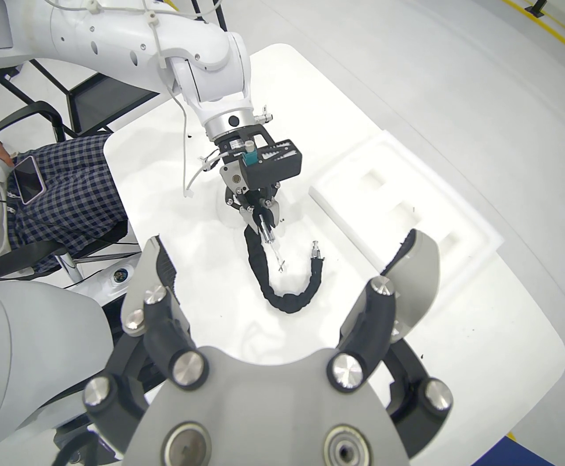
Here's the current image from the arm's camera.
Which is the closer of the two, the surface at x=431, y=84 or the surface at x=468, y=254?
the surface at x=468, y=254
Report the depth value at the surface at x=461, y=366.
~340 millimeters
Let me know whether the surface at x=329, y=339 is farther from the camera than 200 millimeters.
yes
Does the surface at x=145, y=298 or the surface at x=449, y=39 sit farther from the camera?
the surface at x=449, y=39
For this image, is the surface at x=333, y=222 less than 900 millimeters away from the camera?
yes
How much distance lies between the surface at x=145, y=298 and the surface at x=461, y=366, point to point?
~514 millimeters
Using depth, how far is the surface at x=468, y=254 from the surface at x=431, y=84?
~1422 millimeters
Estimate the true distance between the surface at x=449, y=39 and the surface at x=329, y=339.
~2123 millimeters
